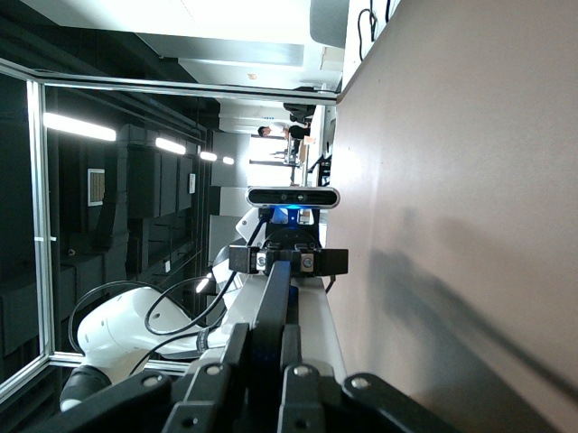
The camera is separated from pixel <377, 275> by 59.0 cm.
Measured from the camera, pixel <300, 225> is 37.7 cm away.
Measured from the camera, pixel <520, 163> is 23.4 cm away.
From the lens, pixel <414, 216> is about 43.3 cm away.
